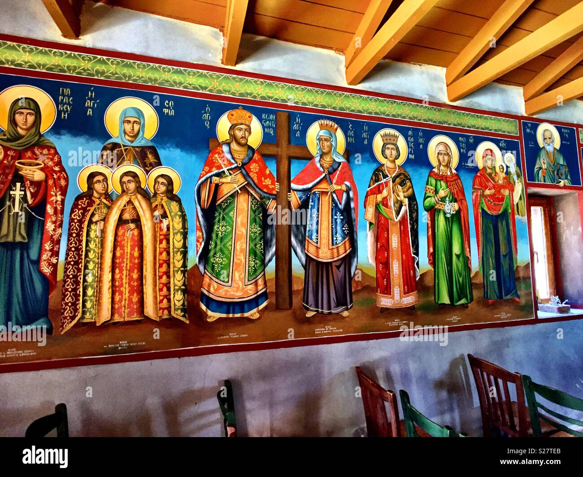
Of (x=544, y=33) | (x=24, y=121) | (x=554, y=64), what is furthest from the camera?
(x=554, y=64)

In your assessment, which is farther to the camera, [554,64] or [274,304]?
[554,64]

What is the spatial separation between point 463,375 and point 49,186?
387 cm

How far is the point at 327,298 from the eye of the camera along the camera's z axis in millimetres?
2766

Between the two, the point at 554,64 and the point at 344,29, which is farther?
the point at 554,64

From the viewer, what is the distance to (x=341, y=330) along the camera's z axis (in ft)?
9.12

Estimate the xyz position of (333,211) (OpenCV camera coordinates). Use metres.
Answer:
(0.38, -0.25, 2.88)

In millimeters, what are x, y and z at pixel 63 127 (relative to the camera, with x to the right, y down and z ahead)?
(-1657, -808, 2301)

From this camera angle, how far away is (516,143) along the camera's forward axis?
12.0 ft

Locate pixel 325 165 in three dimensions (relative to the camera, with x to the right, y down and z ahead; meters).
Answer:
(0.31, -0.67, 2.90)

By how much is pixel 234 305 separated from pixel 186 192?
3.21 feet

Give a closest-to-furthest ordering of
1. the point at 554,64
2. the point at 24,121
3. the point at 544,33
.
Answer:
the point at 24,121
the point at 544,33
the point at 554,64

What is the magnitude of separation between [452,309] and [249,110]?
2699mm

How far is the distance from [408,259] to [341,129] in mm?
1390

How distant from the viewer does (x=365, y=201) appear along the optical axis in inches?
118

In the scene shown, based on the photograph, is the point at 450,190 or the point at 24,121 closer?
the point at 24,121

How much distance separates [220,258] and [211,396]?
105cm

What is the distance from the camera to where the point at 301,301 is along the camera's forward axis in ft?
8.87

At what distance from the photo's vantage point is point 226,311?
251 cm

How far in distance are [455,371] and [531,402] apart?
954mm

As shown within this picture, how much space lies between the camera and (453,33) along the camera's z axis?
2.99 metres

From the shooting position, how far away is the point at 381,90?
3.17 metres

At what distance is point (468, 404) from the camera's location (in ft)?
10.1
